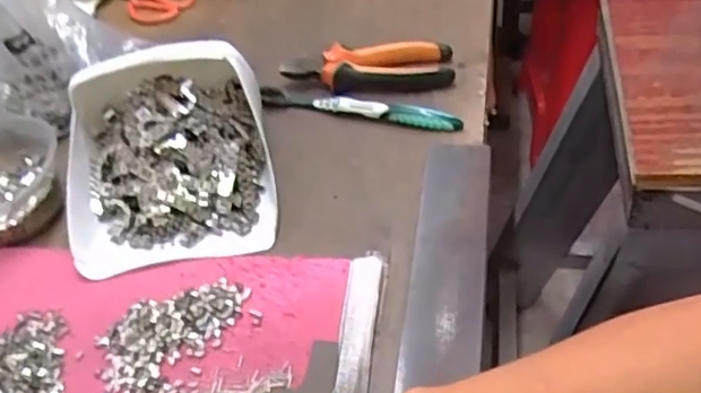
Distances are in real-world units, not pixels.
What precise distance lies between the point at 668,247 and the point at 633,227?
1.50 inches

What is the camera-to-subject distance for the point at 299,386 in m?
0.408

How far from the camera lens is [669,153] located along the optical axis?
1.827 ft

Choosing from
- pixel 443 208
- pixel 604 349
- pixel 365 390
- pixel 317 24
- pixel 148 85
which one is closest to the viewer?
pixel 604 349

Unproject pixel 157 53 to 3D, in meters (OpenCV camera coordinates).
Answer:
(-0.150, -0.111, 0.535)

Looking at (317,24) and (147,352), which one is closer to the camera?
(147,352)

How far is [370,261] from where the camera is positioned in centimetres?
46.5

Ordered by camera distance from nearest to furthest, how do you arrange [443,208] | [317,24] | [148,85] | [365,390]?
[365,390]
[443,208]
[148,85]
[317,24]

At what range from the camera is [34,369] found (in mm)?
437

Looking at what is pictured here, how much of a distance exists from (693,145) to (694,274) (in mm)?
124

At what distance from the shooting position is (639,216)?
1.889 feet

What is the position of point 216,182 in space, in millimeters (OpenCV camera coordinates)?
(-99, -10, 509)

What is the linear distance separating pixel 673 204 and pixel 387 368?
11.72 inches

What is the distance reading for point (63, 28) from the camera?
64.9 cm

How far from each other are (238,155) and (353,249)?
11.5 centimetres

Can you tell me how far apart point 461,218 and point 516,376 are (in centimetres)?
16.6

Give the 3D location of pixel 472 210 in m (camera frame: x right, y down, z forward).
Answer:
(0.088, 0.010, 0.496)

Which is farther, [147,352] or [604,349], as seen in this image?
[147,352]

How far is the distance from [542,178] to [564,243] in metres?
0.176

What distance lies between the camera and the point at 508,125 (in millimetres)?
1570

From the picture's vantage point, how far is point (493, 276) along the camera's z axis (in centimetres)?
111.5

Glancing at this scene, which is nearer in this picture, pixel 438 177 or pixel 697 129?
pixel 438 177

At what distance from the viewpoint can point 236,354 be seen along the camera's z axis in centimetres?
43.0
